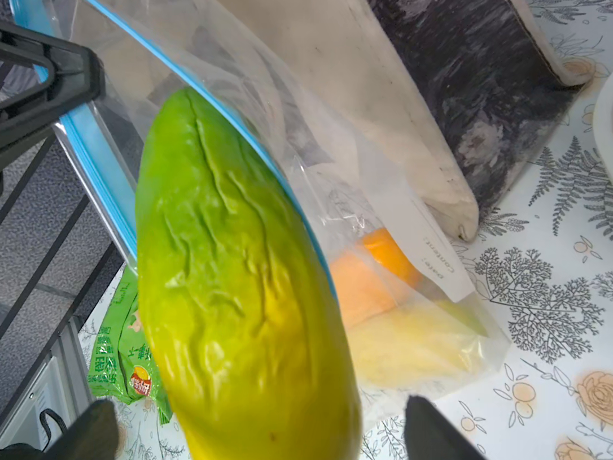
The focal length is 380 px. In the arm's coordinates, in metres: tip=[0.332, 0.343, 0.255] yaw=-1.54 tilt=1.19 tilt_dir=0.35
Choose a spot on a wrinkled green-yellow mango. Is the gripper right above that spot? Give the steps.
Wrinkled green-yellow mango: at (234, 272)
Where the gripper would land: (256, 419)
Gap right in the picture ≈ 0.007 m (as if seen from straight overhead; perspective puts the point's pixel left of the landing spot)
Gap up in the picture ≈ 0.028 m
Picture right, in the arm's axes = (cos(yaw), sin(yaw)) = (cos(-1.54), sin(-1.54)) = (0.031, -1.000)
Picture up, in the arm's axes = (-sin(yaw), cos(yaw)) = (1.000, 0.031)
Move = gap right * picture right + gap up * picture up = 0.007 * (0.031, -1.000) + 0.028 * (1.000, 0.031) = (0.028, -0.006) m
New position = tip + move = (0.332, 0.343) + (0.028, -0.006) = (0.360, 0.337) m
Distance to move = sqrt(0.028^2 + (-0.006)^2) = 0.029 m
Lined up (within 0.02 m)? 0.029 >= 0.02, so no
